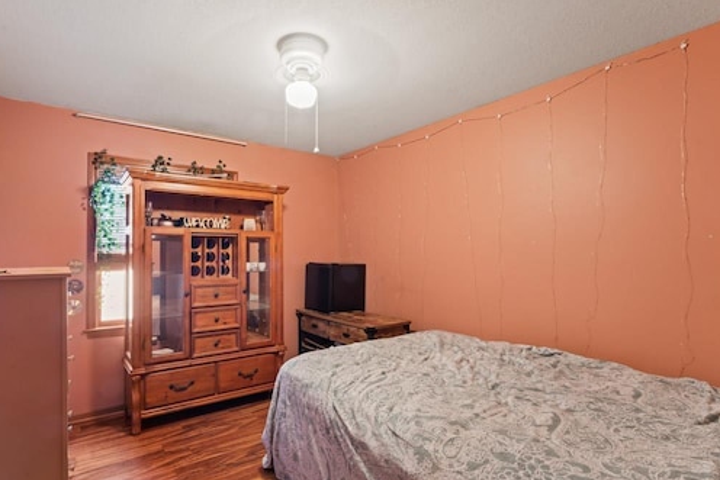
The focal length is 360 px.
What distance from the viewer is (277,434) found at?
1929 mm

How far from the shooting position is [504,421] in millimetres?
1346

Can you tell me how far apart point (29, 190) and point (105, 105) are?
0.81m

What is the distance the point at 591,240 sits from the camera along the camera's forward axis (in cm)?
220

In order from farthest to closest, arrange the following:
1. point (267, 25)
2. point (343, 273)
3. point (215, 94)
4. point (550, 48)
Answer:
point (343, 273), point (215, 94), point (550, 48), point (267, 25)

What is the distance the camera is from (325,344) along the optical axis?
3.29 m

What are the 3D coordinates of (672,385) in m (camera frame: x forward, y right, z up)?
(1.69, 1.37, -0.65)

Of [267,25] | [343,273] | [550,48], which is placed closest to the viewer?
[267,25]

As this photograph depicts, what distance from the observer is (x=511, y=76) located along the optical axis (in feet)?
7.61

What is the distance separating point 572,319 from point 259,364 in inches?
89.9

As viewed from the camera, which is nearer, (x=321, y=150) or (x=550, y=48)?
(x=550, y=48)

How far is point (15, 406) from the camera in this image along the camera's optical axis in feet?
3.24

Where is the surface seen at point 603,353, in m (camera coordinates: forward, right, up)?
(2.14, 1.36, -0.65)

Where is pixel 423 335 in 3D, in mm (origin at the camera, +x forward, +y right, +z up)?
(2571, 433, -684)

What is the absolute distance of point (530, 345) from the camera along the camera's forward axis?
2.34m

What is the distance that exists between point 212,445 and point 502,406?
1.84 meters

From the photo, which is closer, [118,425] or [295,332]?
[118,425]

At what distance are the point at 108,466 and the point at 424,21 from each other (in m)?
2.95

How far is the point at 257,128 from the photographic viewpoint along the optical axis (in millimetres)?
3065

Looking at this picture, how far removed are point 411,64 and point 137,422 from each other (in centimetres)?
292

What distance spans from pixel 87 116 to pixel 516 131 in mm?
3082

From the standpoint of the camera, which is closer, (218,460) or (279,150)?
(218,460)

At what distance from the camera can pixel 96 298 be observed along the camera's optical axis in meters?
2.61
